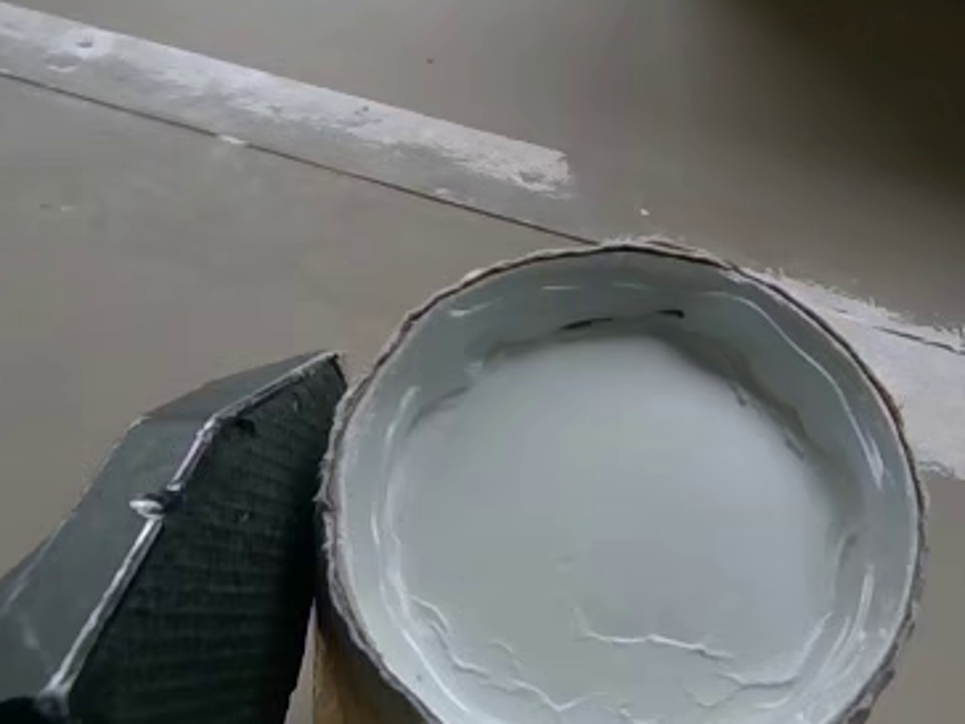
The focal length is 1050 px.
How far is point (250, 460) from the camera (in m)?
0.076
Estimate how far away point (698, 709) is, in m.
0.083
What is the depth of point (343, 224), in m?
0.194
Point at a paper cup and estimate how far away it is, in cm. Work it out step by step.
Location: (624, 547)
Opposite edges: (324, 574), (921, 574)
Size in the image = 921 - 324 = 597 px
Physical size ≈ 5.0 cm
Distance from the camera = focal length * physical size / size in the image = 1050 * 5.0 / 597 = 8.8 cm
